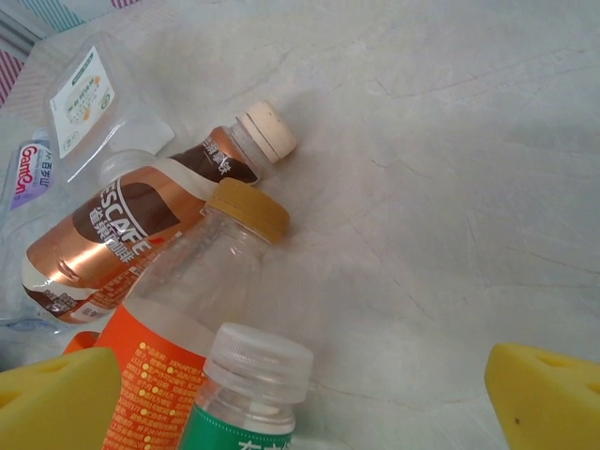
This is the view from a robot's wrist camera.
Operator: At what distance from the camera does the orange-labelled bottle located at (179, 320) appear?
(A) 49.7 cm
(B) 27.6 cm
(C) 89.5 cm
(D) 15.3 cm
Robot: (D) 15.3 cm
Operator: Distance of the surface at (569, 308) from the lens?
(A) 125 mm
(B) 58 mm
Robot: (A) 125 mm
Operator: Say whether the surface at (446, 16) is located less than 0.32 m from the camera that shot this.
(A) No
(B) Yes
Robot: (B) Yes
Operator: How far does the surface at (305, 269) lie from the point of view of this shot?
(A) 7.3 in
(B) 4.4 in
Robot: (A) 7.3 in
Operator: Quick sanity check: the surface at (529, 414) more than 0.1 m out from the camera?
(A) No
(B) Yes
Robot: (A) No
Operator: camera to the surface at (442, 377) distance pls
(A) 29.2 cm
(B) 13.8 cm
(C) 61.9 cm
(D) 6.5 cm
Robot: (B) 13.8 cm
